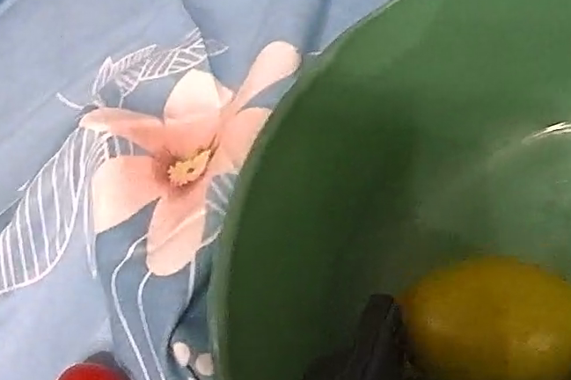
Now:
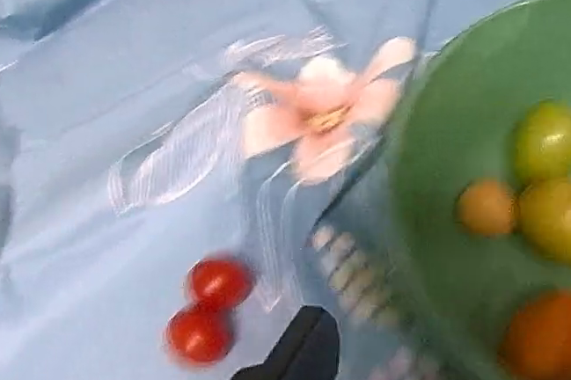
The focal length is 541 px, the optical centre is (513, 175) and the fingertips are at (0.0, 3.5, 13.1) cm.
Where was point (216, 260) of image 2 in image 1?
[84, 365]
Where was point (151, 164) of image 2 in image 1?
[6, 244]
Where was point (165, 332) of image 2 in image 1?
out of view
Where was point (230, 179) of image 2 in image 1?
[87, 259]
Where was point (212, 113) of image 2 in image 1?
[64, 169]
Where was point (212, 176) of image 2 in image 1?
[68, 255]
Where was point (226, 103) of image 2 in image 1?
[76, 155]
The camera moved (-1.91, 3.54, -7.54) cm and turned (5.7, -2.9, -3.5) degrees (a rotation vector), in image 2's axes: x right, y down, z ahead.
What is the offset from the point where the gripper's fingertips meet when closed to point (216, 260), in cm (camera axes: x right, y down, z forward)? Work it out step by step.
Same point in image 1: (84, 365)
Lens distortion: too large to triangulate
Depth by eye ~ 21.3 cm
Right of the camera ~ -13.3 cm
Down from the camera ~ 3.8 cm
From the fingertips = (right, down, depth) - fingertips = (-13.3, 3.8, 21.3) - (0.0, 3.5, 13.1) = (-13.3, 0.3, 8.2) cm
If I closed now, would that point be between the fingertips? no
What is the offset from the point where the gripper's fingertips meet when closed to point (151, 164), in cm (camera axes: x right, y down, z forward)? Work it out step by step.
Same point in image 1: (6, 244)
Lens distortion: too large to triangulate
Depth by eye ~ 23.2 cm
Right of the camera ~ -18.6 cm
Down from the camera ~ -0.5 cm
From the fingertips = (right, down, depth) - fingertips = (-18.6, -0.5, 23.2) - (0.0, 3.5, 13.1) = (-18.6, -4.0, 10.1) cm
If I closed now, would that point be between the fingertips? no
